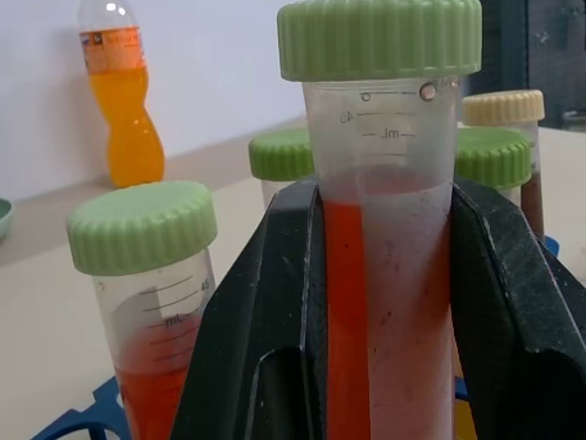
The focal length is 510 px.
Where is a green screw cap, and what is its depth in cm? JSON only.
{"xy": [145, 227], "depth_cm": 11.9}
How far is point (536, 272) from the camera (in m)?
0.066
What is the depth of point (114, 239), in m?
0.116
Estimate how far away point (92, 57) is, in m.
0.538
